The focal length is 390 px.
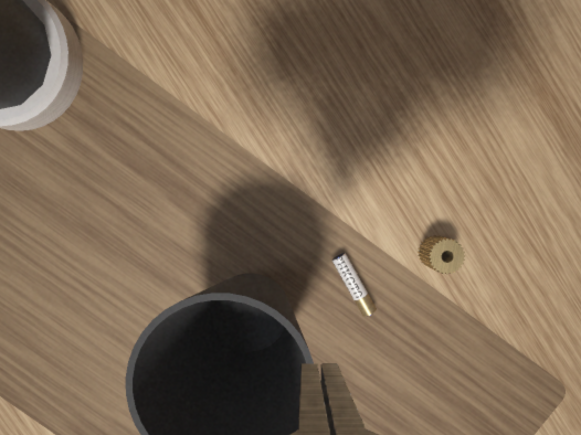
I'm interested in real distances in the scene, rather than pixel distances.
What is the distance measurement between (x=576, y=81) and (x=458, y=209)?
0.113m

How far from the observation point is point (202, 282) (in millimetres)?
267

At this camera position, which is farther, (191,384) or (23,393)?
(23,393)

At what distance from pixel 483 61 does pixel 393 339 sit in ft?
0.645

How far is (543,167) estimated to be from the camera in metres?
0.261

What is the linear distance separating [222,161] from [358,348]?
0.522 feet

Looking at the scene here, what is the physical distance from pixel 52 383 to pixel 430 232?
0.932 feet

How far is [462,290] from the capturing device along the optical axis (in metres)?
0.266

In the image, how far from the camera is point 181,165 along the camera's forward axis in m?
0.264

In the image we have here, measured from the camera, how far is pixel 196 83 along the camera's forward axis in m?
0.262

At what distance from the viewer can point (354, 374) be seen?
269 mm

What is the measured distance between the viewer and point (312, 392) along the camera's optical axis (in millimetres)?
104

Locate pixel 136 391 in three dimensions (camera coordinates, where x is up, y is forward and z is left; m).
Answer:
(-0.075, 0.166, 0.066)

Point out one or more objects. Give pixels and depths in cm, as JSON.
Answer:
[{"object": "gear", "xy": [434, 251], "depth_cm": 24.2}, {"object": "cup", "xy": [218, 372], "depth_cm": 23.2}, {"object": "battery", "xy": [354, 284], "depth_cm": 25.5}]

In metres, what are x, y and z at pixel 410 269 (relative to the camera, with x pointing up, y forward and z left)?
(-0.036, 0.266, -0.083)

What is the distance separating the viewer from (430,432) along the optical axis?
10.64 inches

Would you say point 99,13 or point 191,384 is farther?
point 99,13
